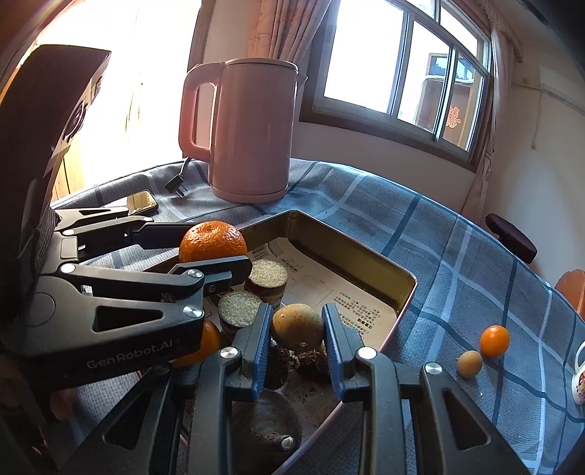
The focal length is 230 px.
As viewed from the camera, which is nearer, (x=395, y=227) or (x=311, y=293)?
(x=311, y=293)

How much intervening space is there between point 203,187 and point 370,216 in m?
0.28

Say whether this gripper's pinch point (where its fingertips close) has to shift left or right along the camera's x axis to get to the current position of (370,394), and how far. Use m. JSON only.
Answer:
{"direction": "right", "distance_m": 0.022}

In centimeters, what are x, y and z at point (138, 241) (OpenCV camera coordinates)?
(-10.1, -0.7, 12.0)

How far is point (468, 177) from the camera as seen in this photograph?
1.56m

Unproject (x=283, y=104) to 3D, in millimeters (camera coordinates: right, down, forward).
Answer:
(-16, -217, 280)

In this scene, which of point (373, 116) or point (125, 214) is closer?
point (125, 214)

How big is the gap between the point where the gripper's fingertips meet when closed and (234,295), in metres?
0.05

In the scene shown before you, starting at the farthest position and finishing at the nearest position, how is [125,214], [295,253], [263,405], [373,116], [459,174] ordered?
[459,174], [373,116], [295,253], [125,214], [263,405]

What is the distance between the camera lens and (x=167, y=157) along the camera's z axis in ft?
3.45

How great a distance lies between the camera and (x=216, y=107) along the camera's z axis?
274 millimetres

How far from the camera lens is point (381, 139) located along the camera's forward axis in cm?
113.3

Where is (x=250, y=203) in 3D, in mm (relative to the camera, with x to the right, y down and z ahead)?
(-69, -75, 337)

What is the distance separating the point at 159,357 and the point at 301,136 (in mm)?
1126

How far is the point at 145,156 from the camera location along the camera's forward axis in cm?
120.1

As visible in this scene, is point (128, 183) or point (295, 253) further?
point (128, 183)

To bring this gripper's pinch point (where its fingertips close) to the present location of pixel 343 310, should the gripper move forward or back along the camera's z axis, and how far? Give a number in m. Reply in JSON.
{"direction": "forward", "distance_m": 0.064}

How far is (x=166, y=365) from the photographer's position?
6.5cm

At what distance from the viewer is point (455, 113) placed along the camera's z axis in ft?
4.12

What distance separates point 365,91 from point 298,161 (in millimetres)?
1024

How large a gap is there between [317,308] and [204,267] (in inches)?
4.46

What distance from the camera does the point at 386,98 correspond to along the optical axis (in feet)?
3.51

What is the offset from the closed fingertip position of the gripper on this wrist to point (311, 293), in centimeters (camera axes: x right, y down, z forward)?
(1.4, 0.3, 7.5)

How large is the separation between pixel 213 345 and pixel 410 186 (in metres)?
1.65

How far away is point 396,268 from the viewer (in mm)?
183

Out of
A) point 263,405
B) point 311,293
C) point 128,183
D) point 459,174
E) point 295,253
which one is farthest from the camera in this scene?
point 459,174

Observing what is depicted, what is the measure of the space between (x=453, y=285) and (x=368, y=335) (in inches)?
5.91
